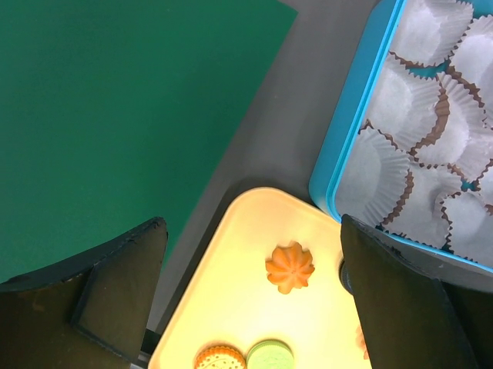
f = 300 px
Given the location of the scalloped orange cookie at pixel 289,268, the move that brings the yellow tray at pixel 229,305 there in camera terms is 5.3 cm to the right, 3.7 cm up and 1.3 cm back.
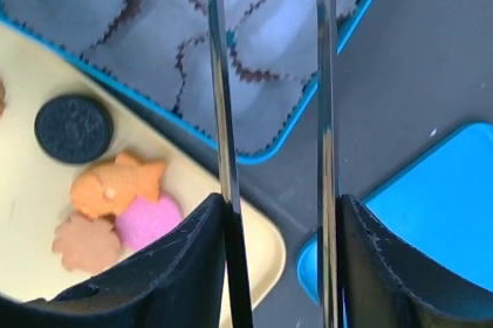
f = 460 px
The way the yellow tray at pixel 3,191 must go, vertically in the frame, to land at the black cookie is up.
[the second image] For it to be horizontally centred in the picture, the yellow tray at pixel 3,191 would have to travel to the right.
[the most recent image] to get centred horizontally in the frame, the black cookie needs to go right.
